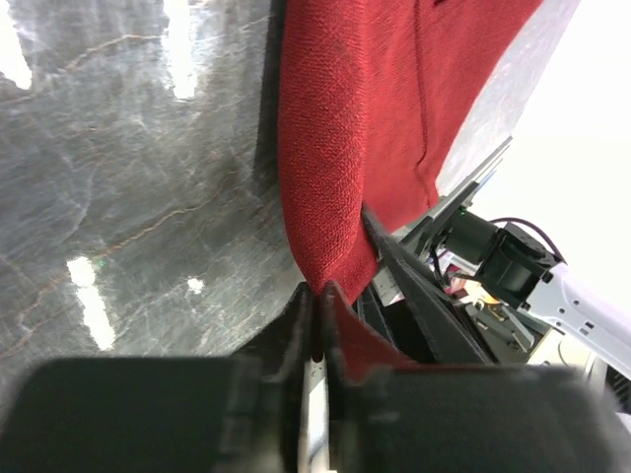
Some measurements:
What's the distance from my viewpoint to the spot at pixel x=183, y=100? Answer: 100 mm
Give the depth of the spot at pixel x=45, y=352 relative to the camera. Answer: 105 mm
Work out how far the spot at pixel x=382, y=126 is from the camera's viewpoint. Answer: 203 mm
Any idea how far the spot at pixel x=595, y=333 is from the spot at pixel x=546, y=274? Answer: 79 mm
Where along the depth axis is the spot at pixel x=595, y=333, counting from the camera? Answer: 423 mm
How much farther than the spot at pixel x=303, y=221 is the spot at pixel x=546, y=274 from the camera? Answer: 315 mm
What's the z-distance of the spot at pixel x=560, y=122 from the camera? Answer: 669 mm
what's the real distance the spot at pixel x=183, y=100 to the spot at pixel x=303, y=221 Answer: 57 mm
